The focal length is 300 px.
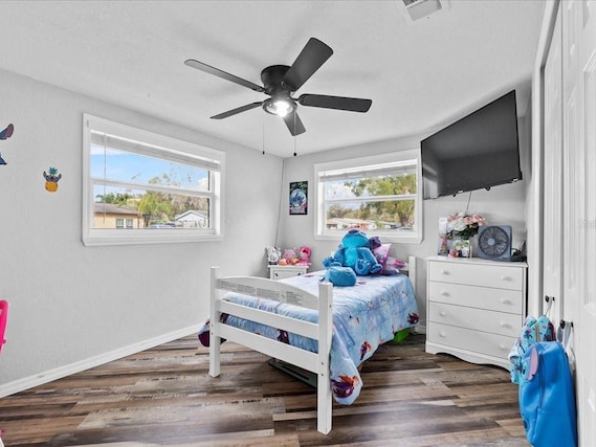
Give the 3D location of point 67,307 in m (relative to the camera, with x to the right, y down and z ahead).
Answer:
(-1.78, 0.65, 2.33)

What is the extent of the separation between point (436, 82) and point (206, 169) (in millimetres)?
2407

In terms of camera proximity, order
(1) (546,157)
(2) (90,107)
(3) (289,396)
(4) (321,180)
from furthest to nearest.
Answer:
(4) (321,180), (2) (90,107), (3) (289,396), (1) (546,157)

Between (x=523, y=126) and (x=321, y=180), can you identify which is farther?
(x=321, y=180)

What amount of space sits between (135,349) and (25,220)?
1.39m

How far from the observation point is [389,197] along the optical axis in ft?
12.0

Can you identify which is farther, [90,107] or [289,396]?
[90,107]

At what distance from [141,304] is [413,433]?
2.41 m

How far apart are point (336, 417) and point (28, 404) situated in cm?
198

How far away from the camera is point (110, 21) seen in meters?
1.59

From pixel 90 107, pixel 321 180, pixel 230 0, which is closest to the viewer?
pixel 230 0

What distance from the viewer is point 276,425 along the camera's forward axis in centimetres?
178

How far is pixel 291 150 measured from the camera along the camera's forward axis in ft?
13.2

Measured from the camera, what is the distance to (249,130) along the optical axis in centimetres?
325

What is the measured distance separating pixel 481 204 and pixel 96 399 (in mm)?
3546

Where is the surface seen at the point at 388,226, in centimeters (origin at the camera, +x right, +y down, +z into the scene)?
(109, 4, 369)

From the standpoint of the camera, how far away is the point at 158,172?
120 inches

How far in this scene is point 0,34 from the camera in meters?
1.68

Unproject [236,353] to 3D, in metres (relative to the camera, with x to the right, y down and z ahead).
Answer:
(-0.57, 1.19, 2.78)

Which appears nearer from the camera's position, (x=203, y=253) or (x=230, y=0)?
(x=230, y=0)

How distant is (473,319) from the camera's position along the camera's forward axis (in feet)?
8.47

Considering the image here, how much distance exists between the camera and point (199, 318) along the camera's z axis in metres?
3.33

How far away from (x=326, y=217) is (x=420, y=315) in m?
1.67
